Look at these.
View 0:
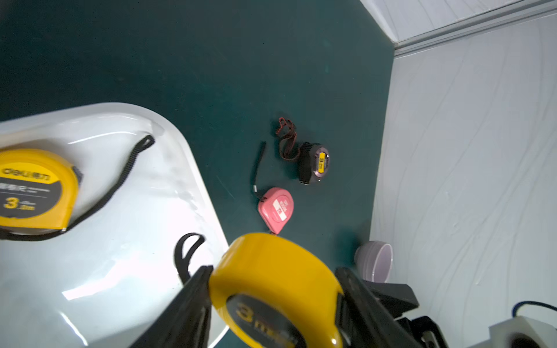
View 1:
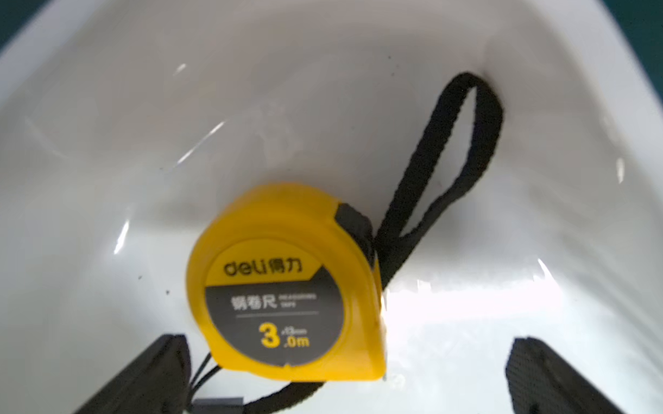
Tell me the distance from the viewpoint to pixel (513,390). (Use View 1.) I'd say 10 cm.
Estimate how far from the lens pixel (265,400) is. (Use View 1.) About 15 cm.
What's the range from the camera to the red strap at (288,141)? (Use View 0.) Roughly 33 cm from the viewpoint.
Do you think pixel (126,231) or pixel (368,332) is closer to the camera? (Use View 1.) I'd say pixel (368,332).
